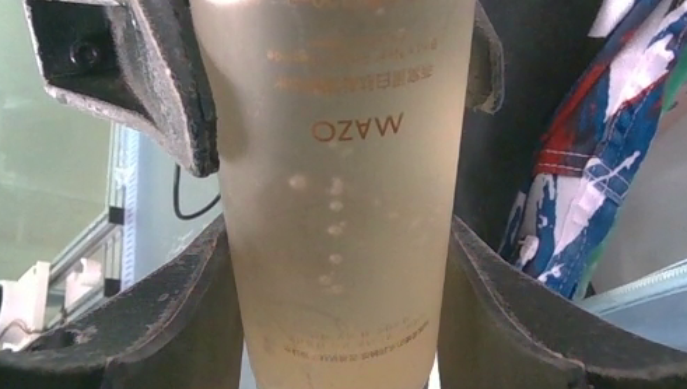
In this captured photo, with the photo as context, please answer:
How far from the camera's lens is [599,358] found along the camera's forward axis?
0.063 meters

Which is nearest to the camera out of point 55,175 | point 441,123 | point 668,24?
point 441,123

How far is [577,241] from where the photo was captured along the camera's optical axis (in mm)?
258

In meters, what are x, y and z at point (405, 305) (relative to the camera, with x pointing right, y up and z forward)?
(0.012, -0.021, 0.115)

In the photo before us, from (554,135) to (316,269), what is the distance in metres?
0.195

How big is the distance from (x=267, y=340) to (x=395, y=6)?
7.1 cm

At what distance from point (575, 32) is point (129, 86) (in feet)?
0.683

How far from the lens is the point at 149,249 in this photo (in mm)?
882

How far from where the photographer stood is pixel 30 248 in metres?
1.919

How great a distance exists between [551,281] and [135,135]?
0.906m

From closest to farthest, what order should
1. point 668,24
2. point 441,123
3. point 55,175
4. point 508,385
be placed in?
point 508,385 < point 441,123 < point 668,24 < point 55,175

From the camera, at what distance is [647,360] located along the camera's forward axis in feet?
0.201

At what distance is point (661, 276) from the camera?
24.7 centimetres

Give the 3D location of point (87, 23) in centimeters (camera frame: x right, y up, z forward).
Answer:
(-5.9, 4.0, 13.8)

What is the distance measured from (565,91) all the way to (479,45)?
0.182 meters

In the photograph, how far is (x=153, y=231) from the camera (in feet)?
2.904

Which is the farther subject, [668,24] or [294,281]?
[668,24]

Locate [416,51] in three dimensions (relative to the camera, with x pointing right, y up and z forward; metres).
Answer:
(0.011, 0.021, 0.087)

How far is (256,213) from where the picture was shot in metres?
0.104

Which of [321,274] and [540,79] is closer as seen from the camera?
[321,274]

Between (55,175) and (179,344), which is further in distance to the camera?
(55,175)

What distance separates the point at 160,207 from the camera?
2.915ft

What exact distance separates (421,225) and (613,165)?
0.604 ft
